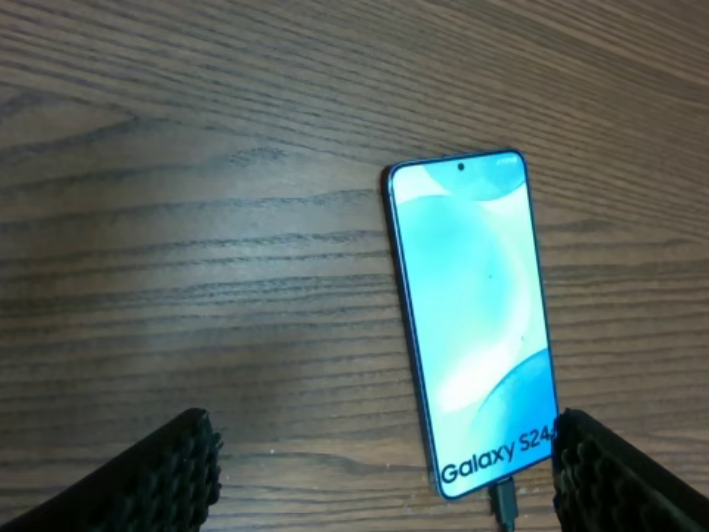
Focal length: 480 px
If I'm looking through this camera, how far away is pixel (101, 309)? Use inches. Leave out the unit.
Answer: 7.0
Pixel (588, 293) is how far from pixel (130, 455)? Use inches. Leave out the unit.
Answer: 9.9
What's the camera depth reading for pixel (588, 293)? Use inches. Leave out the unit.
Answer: 10.3
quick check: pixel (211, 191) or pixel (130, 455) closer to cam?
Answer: pixel (130, 455)
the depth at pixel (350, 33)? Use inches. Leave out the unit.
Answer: 8.3
